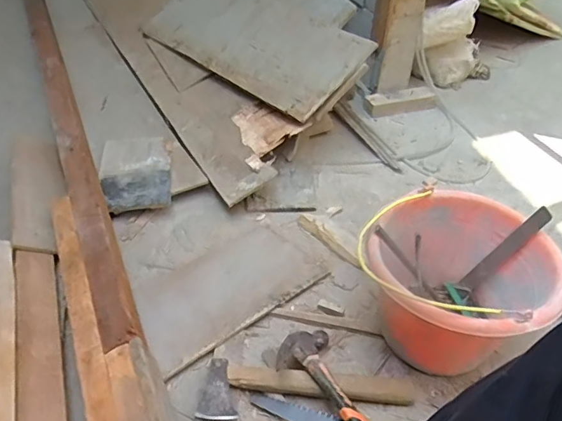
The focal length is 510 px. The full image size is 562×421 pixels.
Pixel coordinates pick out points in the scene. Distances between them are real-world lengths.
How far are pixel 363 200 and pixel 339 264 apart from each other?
21.9 centimetres

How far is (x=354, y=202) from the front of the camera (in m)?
1.109

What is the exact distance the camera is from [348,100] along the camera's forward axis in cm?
141.4

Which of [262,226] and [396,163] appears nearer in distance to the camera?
[262,226]

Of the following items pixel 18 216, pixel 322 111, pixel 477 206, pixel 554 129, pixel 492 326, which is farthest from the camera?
pixel 554 129

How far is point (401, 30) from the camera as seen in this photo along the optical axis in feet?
4.275

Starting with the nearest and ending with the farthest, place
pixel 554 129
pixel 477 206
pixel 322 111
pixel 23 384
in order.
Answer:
pixel 23 384 → pixel 477 206 → pixel 322 111 → pixel 554 129

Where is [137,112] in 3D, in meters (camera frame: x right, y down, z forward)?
(-0.374, -0.259, 1.359)

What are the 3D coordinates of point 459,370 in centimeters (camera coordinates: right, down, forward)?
(28.7, 25.8, 79.7)

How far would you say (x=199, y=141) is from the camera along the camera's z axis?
1179mm

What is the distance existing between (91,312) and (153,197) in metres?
0.358

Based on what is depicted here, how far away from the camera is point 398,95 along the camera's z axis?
1378 millimetres

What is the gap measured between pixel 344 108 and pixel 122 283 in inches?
31.87

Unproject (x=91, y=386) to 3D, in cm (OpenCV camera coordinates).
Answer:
(-24.0, 22.3, 65.6)

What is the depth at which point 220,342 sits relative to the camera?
0.820m

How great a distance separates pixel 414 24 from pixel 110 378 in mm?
1094

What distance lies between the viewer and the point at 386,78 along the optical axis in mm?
1411

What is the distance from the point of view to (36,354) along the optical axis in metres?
0.740

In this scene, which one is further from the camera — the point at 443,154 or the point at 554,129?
the point at 554,129

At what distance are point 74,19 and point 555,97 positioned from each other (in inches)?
62.45

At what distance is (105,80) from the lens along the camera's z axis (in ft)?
4.945

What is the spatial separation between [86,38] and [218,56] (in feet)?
1.985

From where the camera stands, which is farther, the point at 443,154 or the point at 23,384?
the point at 443,154
